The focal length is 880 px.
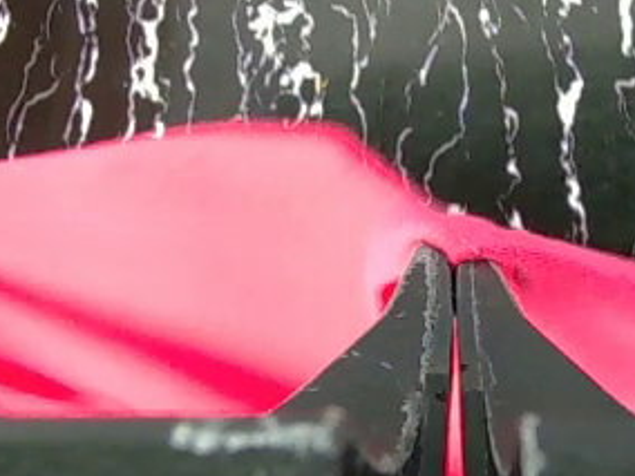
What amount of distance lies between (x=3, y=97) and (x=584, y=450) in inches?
29.68

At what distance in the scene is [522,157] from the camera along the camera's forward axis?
0.531 m

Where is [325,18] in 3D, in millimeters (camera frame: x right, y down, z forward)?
(6, -153, 608)

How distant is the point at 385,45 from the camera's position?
1.915ft

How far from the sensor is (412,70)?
57.3cm

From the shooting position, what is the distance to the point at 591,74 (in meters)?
0.516

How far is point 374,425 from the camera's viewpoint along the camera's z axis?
0.260 ft

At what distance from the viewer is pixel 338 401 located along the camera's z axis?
0.286ft

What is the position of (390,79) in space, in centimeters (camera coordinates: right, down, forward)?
(4.9, -10.6, 57.9)

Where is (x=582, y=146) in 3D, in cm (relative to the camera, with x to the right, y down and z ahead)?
(16.1, -5.5, 51.4)

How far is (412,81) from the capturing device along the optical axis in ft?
1.876

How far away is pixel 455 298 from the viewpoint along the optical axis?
4.75 inches

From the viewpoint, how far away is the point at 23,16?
0.735 metres
